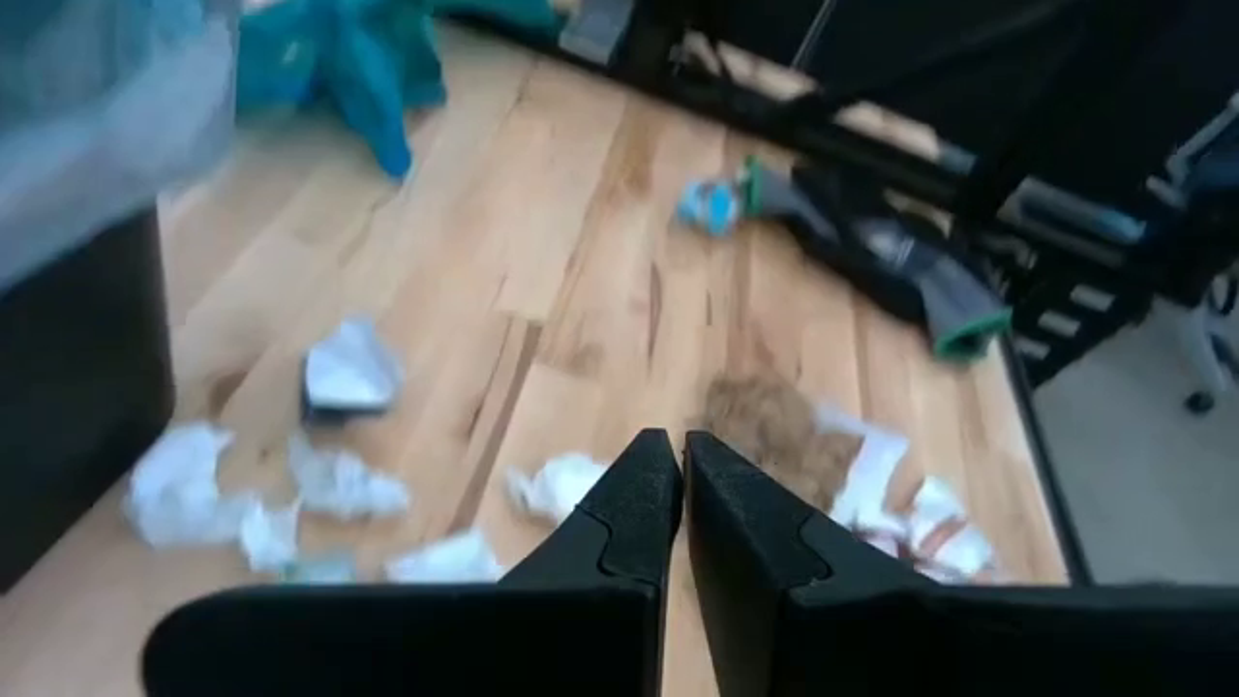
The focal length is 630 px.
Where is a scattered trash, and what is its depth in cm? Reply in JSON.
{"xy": [345, 490], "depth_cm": 27.3}
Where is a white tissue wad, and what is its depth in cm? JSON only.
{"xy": [355, 376], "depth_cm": 30.7}
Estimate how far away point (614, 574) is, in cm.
6.0
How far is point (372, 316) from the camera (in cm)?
36.1
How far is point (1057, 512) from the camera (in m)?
0.431
